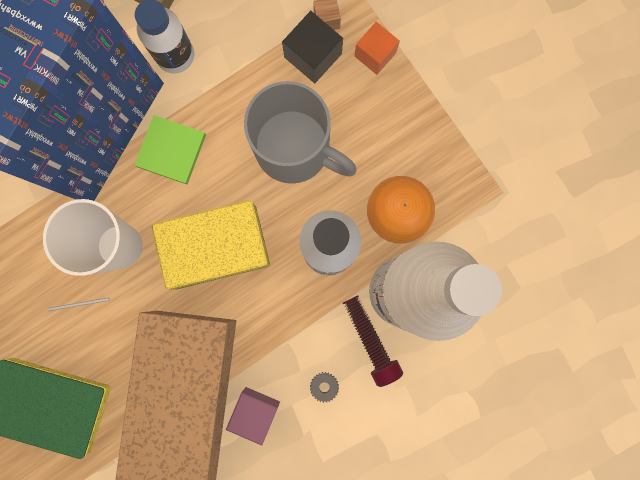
Any idea how far the surface at (448, 151) is from the bolt seen at (373, 345)?
~227mm

So how far away from us is the tile seen at (170, 149) in this picture?
~653mm

Is the distance from the camera to the cube seen at (253, 415) smaller than the distance from the camera to the bottle seen at (434, 291)? Write 1 for yes and 0 for no.
0

Say the depth of the surface at (213, 373).
~577mm

I'd like to know the distance between the bottle seen at (434, 291) and the tile seen at (170, 149).
~374mm

Check if the surface at (461, 271) is closer to camera than the surface at (448, 151). Write 1 for yes and 0 for no.
1

For this image, is the surface at (572, 33) less than 1400mm away from the camera? Write 1 for yes and 0 for no.
1

Measure the cube seen at (253, 415) to the surface at (461, 271), straight line.
~329mm

